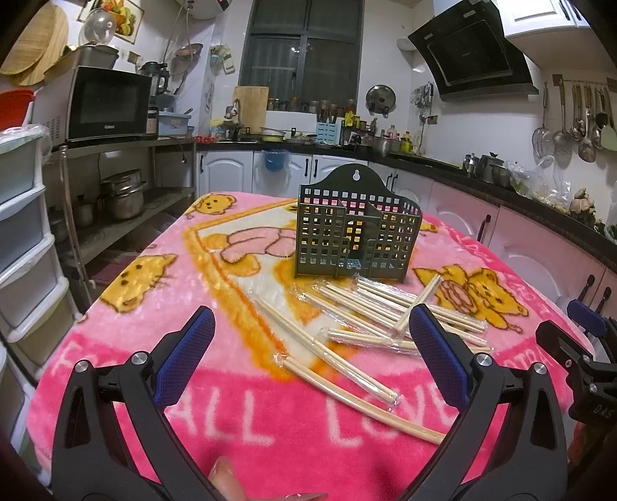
From the camera's point of view, is pixel x=408, y=103 more than 81 centimeters away? Answer: yes
From the camera's point of view, is the pink cartoon blanket at pixel x=247, y=416 more than 30 centimeters away? Answer: no
From the camera's point of view, is pixel x=445, y=350 more than 13 centimeters away? Answer: no
From the camera's point of view, is pixel x=331, y=288 more than 10 centimeters away? Answer: yes
From the camera's point of view, is pixel x=364, y=287 more than 70 centimeters away? Answer: no
From the camera's point of view, is pixel x=383, y=116 more than 110 centimeters away? Answer: yes
what depth is pixel x=139, y=343 at
Answer in cm. Number only. Answer: 18.3
Is distance camera to pixel x=324, y=51 smaller than 380 centimeters? Answer: yes
